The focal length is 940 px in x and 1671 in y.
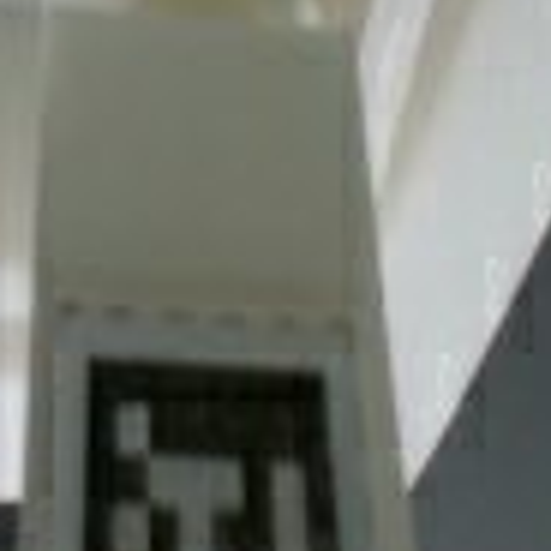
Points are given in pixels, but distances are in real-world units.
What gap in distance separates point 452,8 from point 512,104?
0.01m

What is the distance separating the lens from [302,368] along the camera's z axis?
0.09 meters

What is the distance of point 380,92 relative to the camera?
113 millimetres

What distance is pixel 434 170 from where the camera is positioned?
12.0 cm

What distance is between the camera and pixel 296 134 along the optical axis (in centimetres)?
9.5

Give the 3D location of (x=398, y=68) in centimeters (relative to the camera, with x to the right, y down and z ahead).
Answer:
(1.4, -1.3, 11.1)

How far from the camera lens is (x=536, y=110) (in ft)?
0.39

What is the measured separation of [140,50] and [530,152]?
0.05 meters

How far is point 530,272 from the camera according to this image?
0.622 ft

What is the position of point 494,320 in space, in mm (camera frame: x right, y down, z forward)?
(30, 3, 139)

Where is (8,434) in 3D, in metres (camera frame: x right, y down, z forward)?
(-0.038, 0.013, 0.134)

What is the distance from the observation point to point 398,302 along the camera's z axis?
0.437ft

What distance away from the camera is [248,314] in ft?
0.29

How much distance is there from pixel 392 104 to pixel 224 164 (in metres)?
0.03

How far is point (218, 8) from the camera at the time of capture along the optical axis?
99mm
